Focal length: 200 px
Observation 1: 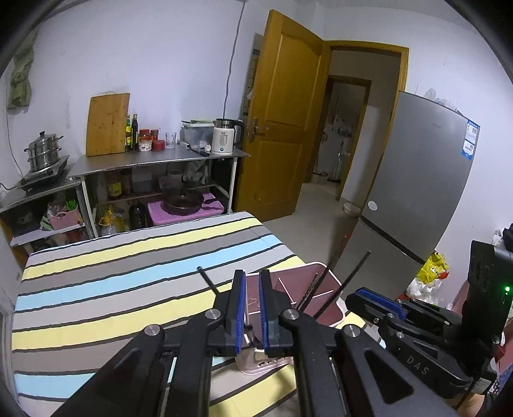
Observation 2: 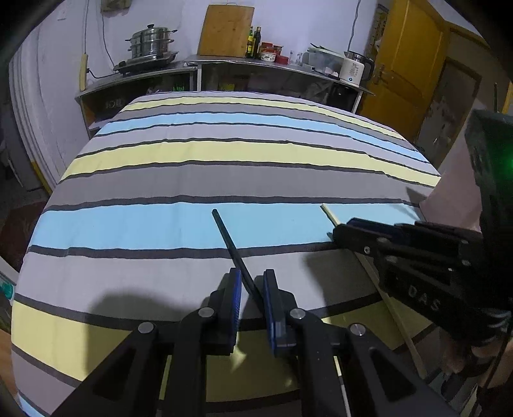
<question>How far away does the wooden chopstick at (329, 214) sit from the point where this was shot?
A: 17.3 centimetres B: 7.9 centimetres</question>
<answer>A</answer>
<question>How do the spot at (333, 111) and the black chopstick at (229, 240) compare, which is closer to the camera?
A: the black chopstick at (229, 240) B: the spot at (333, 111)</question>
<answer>A</answer>
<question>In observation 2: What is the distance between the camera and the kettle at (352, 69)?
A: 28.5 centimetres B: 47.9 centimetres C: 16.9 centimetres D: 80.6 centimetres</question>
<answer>D</answer>
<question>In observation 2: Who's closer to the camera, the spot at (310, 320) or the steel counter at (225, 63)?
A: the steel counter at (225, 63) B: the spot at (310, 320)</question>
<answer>B</answer>
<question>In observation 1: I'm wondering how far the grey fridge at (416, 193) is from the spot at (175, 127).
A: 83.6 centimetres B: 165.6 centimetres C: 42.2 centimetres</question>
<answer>B</answer>
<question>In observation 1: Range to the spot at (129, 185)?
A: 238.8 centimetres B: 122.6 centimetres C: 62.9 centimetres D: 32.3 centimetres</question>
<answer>B</answer>
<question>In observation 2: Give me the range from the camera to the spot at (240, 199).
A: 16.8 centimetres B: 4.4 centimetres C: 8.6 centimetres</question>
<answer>A</answer>
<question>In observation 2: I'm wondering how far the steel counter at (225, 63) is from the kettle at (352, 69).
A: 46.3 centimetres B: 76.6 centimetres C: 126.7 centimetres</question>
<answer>B</answer>
